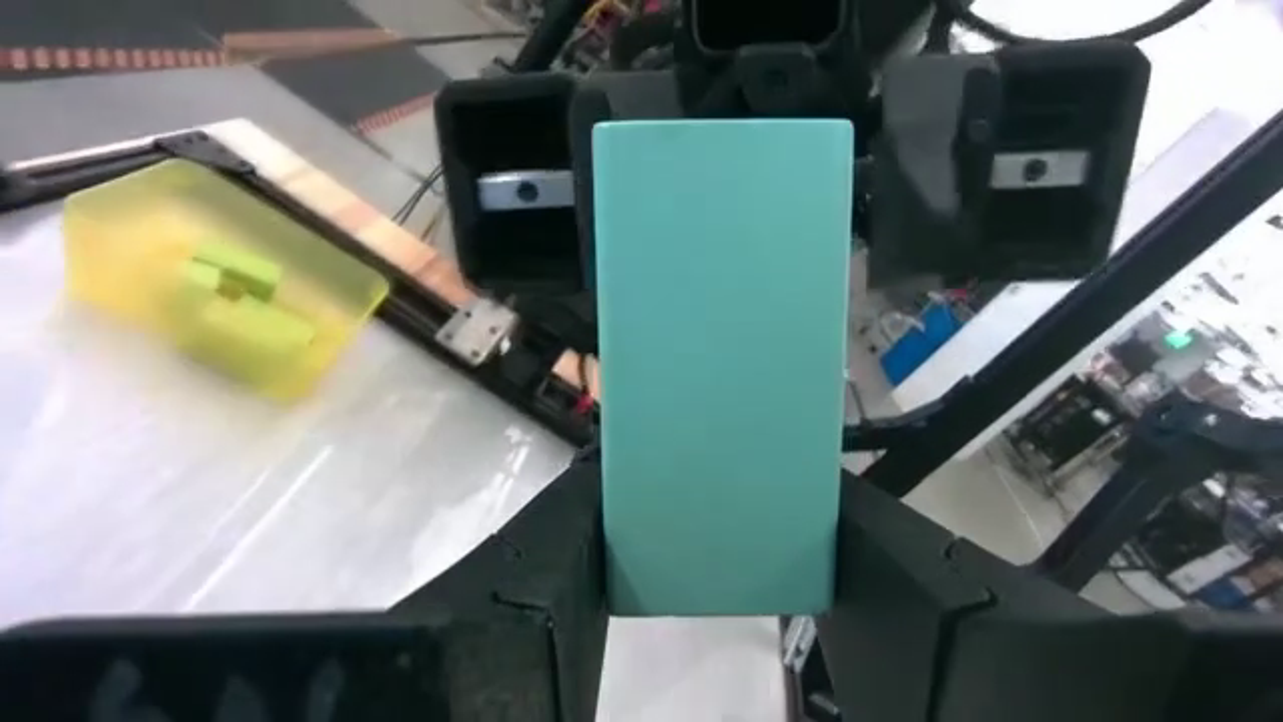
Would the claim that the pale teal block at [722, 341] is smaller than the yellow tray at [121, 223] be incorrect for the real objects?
no
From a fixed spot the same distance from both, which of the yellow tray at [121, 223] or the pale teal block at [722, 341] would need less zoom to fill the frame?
the yellow tray
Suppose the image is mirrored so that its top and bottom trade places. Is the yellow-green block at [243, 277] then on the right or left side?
left
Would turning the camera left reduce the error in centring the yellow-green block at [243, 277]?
yes
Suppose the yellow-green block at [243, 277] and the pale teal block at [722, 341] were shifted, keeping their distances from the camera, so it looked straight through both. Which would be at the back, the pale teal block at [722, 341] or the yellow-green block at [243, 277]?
the yellow-green block
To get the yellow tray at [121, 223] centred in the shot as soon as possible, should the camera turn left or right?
left
